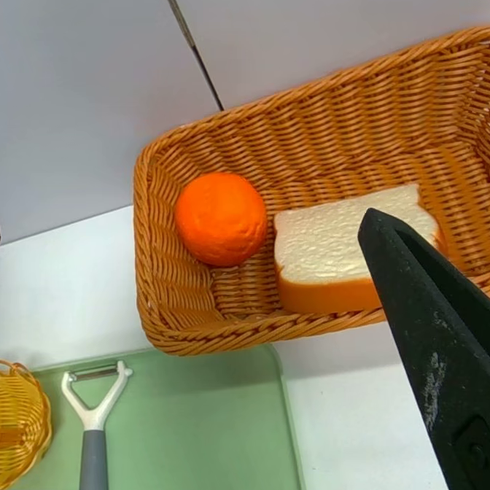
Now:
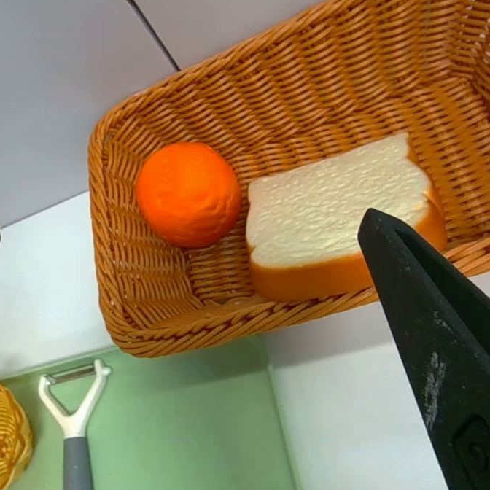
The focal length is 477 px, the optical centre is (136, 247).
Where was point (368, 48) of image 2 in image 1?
[389, 109]
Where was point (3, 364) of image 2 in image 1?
[26, 359]
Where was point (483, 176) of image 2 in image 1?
[481, 227]
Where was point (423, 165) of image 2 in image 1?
[431, 212]
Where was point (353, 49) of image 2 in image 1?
[376, 108]
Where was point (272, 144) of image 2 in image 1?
[296, 182]
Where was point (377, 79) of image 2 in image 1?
[394, 136]
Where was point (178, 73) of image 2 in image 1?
[222, 112]
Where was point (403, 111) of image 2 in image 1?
[414, 166]
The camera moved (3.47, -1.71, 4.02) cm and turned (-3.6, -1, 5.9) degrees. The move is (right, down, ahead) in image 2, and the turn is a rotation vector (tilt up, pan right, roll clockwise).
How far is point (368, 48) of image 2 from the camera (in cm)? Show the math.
In image 1: (389, 109)
Lens distortion: small
With the camera's turn undone = (389, 109) rotated by (3.6, 1, -5.9) degrees = (388, 48)
Disparity in x = 388 − 368 = 20 px
Pixels from centre = 388 − 136 = 252 px
Depth = (focal length × move right − pixels from centre × move ahead) / disparity = (477 × 3.47 − 252 × 4.02) / 20 = (1655.19 − 1013.04) / 20 = 642.15 / 20 = 32.1 cm
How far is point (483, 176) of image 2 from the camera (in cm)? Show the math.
In image 1: (481, 227)
Lens distortion: small
With the camera's turn undone = (481, 227) rotated by (3.6, 1, -5.9) degrees = (491, 160)
Disparity in y = 160 − 176 = -16 px
Pixels from centre = 160 − 247 = -87 px
Depth = (focal length × move down − pixels from centre × move ahead) / disparity = (477 × (-1.71) − (-87) × 4.02) / (-16) = (-815.67 − (-349.74)) / (-16) = -465.93 / (-16) = 29.1 cm
